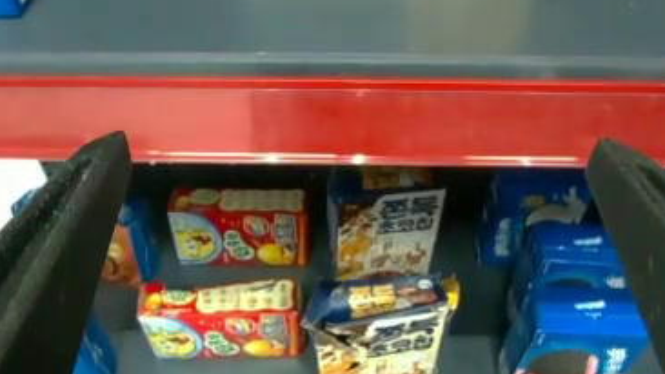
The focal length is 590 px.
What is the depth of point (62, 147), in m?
0.284
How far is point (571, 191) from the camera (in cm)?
57.7
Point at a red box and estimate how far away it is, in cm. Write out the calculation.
Pixel: (237, 226)
Endpoints: (171, 226), (306, 226)
Size in the image = 306 - 171 = 135 px
Actual size ~ 14.3 cm
Distance from the camera = focal length * actual size / size in the image = 590 * 14.3 / 135 = 62.5 cm
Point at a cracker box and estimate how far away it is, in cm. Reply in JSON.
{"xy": [229, 320], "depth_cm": 55.7}
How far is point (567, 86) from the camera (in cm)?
26.4
